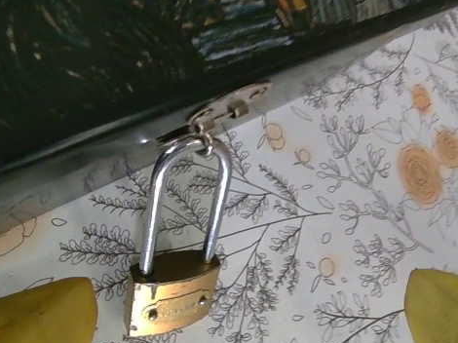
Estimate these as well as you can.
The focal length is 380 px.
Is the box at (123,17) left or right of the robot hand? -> Left.
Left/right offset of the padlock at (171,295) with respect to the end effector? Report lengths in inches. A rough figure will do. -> Left 1 inch.
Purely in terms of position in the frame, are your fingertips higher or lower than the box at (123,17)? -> The fingertips are lower in the frame.
